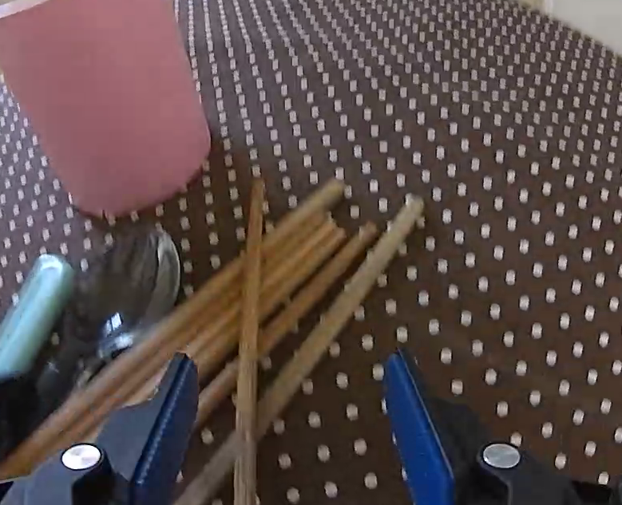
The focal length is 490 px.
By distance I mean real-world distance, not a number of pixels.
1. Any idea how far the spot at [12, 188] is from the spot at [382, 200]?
~20.0 cm
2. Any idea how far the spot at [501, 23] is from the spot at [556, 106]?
~9.6 cm
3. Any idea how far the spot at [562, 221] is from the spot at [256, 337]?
~13.2 cm
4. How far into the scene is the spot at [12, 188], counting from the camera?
~23.8 cm
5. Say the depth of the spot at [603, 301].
~16.4 cm
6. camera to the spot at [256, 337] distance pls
~16.7 cm
